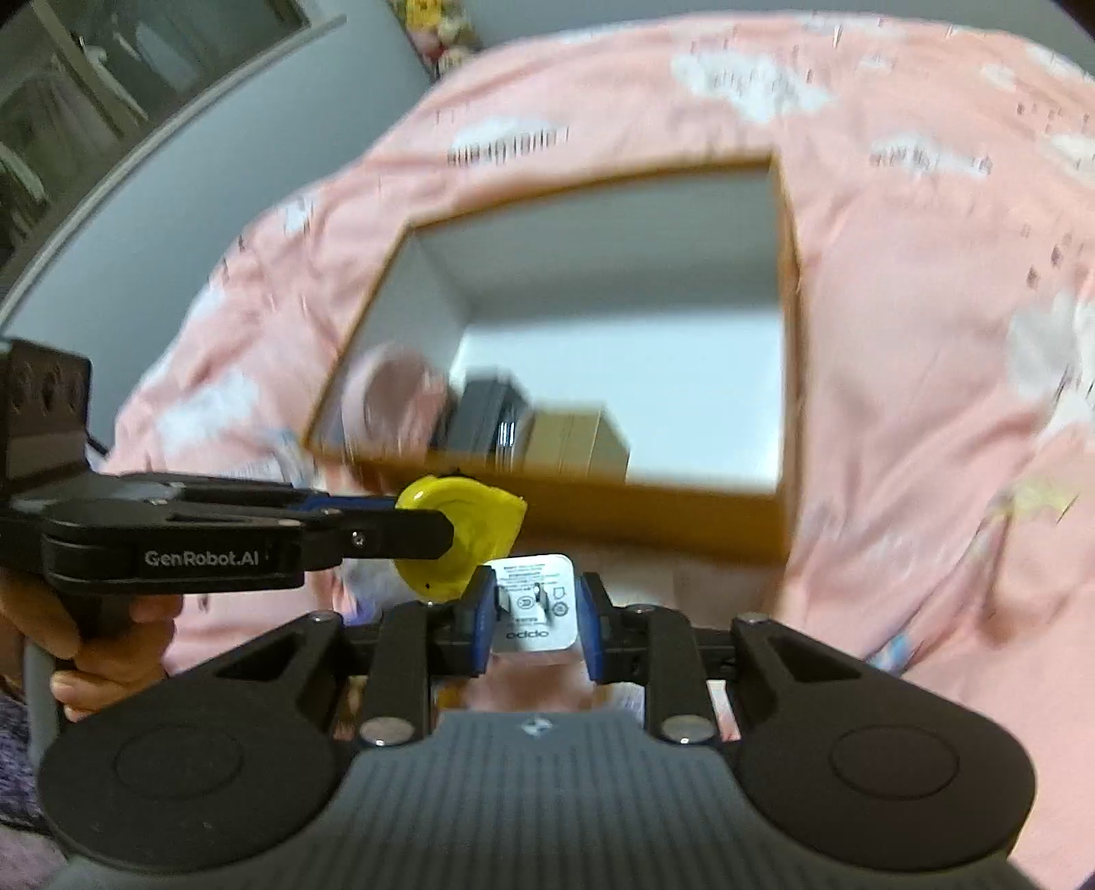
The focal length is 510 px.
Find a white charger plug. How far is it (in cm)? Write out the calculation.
Location: (534, 600)
Endpoints: (530, 556), (535, 653)
Span in pixels = sqrt((535 - 530)**2 + (653 - 556)**2) = 97 px
Actual span ~ 2.5 cm
Distance = focal length * actual span / span in pixels = 510 * 2.5 / 97 = 13.1 cm
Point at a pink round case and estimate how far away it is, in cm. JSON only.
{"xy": [397, 404], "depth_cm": 30.8}
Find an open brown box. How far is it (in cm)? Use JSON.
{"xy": [684, 511], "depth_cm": 22.1}
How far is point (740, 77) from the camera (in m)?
0.484
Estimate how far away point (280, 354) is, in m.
0.447
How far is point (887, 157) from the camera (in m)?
0.393
